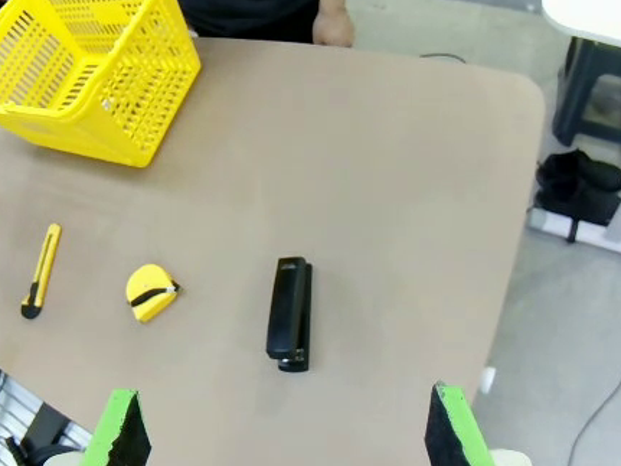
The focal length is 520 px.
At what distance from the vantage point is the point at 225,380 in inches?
21.95

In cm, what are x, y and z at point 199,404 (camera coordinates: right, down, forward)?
(-12.3, 19.2, 55.4)

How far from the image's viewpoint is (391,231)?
574mm

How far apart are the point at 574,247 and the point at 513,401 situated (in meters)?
0.481

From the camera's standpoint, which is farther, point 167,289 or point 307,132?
point 307,132

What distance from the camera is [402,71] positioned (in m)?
0.657

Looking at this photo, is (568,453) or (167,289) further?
(568,453)

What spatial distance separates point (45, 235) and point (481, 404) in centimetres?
115.3

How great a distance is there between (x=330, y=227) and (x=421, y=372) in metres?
0.194

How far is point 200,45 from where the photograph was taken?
2.568ft

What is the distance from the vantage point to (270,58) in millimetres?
728

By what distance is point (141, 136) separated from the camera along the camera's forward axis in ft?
2.192

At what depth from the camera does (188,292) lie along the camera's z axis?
61.4 centimetres

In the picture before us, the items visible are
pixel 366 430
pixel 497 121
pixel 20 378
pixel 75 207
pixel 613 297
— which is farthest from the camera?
pixel 613 297

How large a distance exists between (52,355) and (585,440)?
1290mm

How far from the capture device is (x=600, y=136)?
1.452 metres

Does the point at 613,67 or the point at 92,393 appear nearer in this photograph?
the point at 92,393

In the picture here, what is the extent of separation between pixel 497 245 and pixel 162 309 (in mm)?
395

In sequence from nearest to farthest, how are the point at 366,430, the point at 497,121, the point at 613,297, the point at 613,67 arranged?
1. the point at 366,430
2. the point at 497,121
3. the point at 613,67
4. the point at 613,297

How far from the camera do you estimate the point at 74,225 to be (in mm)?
709

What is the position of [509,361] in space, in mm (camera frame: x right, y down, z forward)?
(551, 350, 1345)

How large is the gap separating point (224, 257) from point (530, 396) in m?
1.057

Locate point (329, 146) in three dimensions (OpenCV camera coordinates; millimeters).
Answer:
(24, -107, 641)
